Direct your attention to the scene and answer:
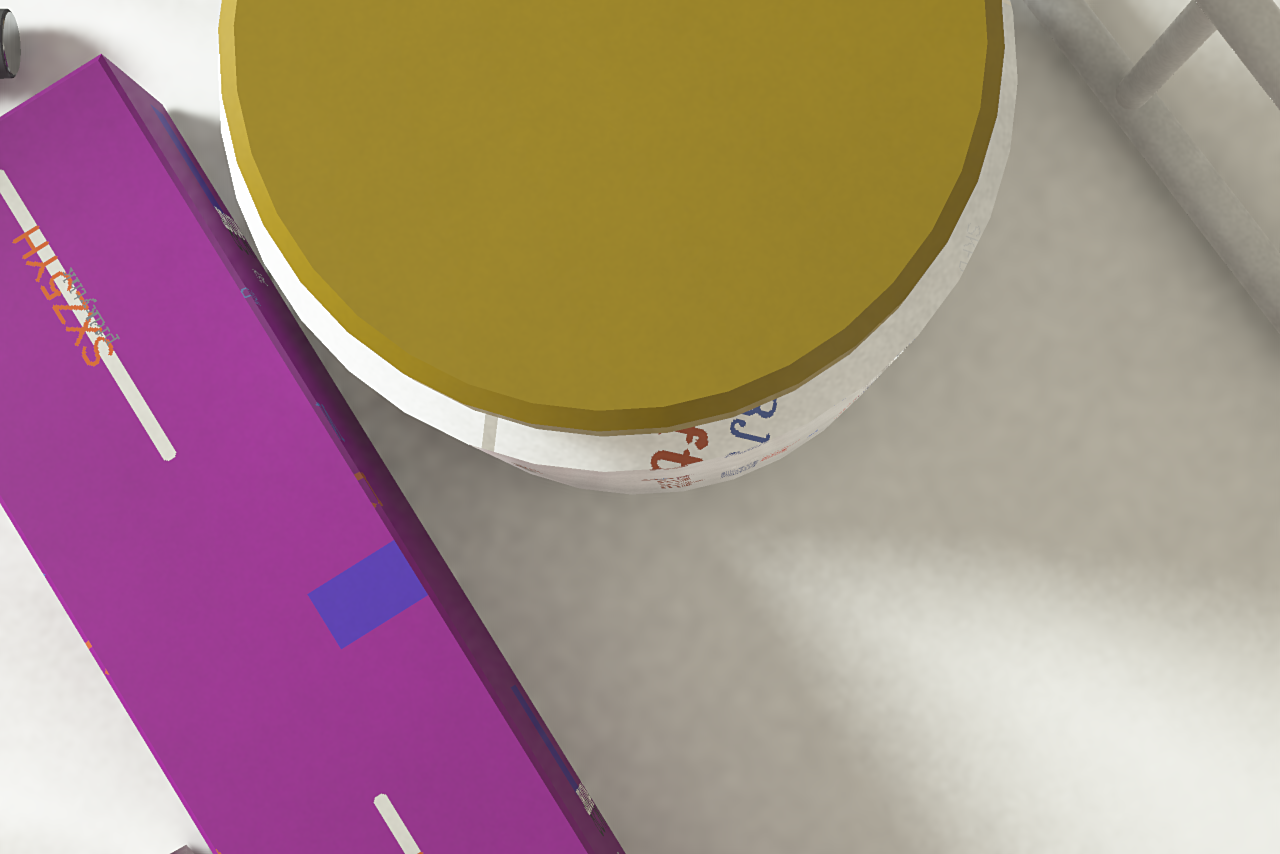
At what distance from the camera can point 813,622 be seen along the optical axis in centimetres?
37.8

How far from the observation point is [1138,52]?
15.02 inches

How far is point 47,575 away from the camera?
0.341 metres

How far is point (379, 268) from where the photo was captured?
25.6 cm

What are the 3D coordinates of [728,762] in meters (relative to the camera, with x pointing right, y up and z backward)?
(0.013, -0.050, -0.377)

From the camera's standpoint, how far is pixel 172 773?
0.339 metres

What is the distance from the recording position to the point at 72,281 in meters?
0.343

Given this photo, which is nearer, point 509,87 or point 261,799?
point 509,87

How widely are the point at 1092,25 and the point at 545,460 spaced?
0.463 feet

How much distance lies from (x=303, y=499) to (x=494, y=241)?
9.4 centimetres

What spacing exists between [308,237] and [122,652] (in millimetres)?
104

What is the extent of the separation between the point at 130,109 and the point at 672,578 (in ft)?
0.347

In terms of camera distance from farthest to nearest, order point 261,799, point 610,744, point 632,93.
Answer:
point 610,744 → point 261,799 → point 632,93

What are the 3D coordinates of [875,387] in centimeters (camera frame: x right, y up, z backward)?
(3.6, 0.6, -38.0)

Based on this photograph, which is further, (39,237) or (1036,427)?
(1036,427)

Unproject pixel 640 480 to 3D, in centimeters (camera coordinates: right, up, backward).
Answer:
(0.0, -0.7, -31.1)

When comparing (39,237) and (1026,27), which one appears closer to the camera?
(39,237)

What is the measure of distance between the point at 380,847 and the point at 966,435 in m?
0.109

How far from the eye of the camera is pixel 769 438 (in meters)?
0.274

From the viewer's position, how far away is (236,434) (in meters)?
0.341

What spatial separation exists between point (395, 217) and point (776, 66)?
0.137 feet

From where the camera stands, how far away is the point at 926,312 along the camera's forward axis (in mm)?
274

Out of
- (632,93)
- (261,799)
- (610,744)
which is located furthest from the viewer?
(610,744)
